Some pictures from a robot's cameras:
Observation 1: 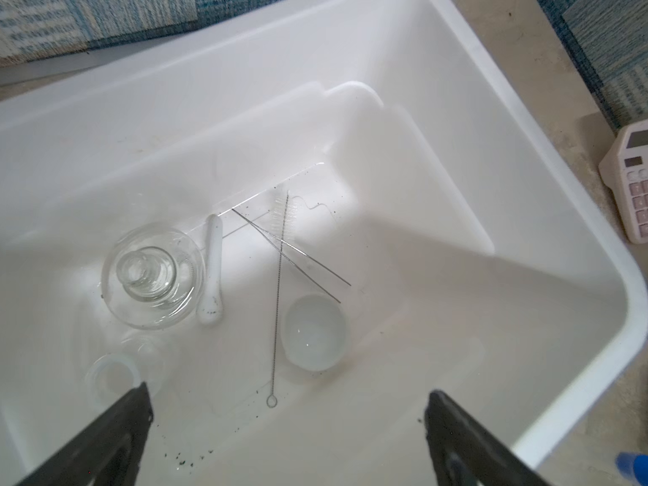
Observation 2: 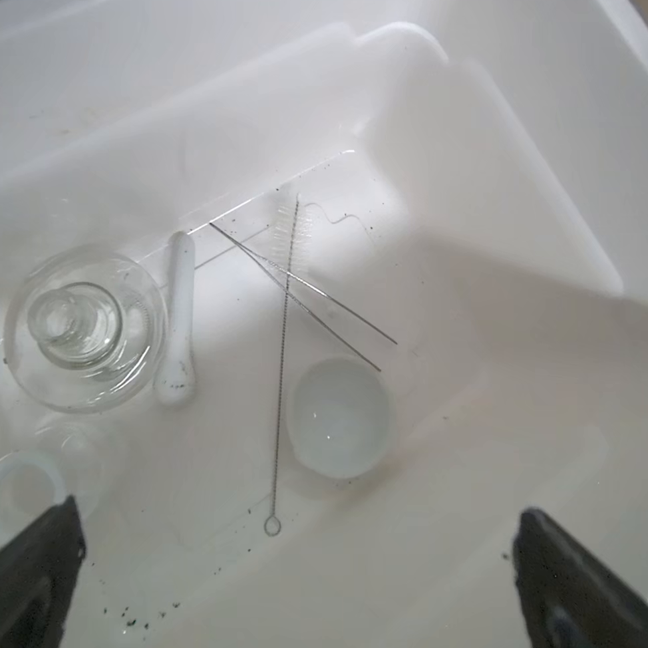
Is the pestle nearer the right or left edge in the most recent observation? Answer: left
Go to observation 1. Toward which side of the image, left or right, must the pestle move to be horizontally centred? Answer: right
